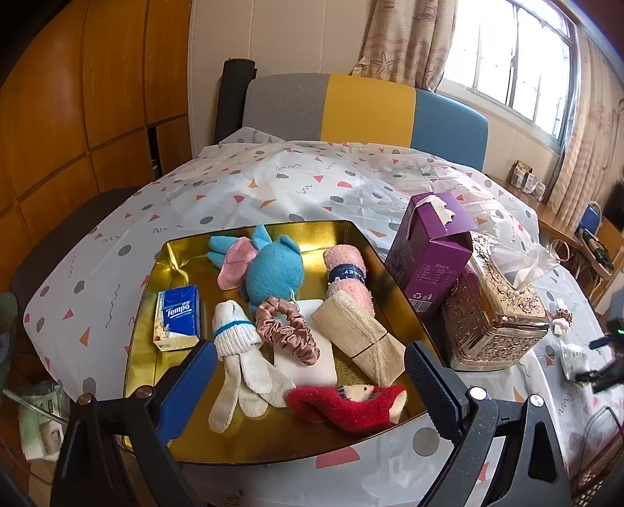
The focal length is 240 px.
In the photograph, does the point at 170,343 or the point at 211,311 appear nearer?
the point at 170,343

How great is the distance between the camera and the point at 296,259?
0.796 feet

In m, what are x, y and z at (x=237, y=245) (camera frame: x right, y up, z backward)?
(-0.092, 0.034, -0.292)

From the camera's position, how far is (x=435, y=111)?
745mm

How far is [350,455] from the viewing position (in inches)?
6.38

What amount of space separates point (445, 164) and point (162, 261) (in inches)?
35.97

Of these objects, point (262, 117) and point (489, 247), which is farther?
point (262, 117)

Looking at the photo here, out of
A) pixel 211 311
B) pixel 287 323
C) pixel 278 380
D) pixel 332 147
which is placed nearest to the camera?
pixel 278 380

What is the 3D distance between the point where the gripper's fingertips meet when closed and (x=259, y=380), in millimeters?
92

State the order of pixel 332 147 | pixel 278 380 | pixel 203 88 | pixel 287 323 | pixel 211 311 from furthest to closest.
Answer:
pixel 203 88 → pixel 332 147 → pixel 211 311 → pixel 287 323 → pixel 278 380

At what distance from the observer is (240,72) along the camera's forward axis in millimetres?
844

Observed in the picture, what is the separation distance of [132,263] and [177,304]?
0.19m

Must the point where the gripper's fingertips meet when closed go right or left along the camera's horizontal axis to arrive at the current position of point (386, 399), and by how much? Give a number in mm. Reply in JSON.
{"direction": "right", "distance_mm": 60}

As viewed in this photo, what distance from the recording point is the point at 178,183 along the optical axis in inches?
23.06

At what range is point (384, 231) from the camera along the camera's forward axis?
1.433ft

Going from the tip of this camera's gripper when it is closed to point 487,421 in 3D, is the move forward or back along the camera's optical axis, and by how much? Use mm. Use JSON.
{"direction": "back", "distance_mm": 83}

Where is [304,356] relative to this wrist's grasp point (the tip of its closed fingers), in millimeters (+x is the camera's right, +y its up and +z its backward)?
(-5, -38, -66)

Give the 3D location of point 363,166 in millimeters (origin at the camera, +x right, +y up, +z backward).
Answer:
(190, 375, -775)

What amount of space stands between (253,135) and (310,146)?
28.2cm

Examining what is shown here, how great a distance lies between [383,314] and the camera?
28.3 centimetres

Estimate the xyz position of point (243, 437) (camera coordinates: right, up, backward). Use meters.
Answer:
(-0.058, -0.145, -0.168)

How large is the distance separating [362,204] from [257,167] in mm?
278

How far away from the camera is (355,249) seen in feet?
1.03

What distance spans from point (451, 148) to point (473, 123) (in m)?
0.20

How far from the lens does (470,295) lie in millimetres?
217

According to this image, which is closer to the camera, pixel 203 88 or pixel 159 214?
pixel 159 214

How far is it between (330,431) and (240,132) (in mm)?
1132
